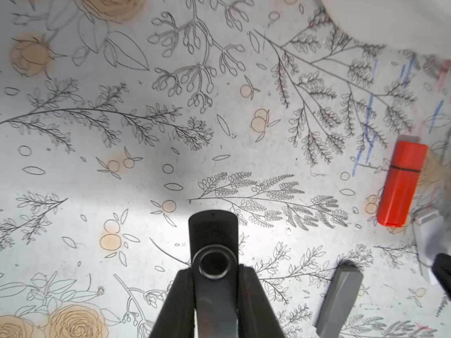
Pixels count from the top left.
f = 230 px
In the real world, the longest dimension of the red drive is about 2.2 in.
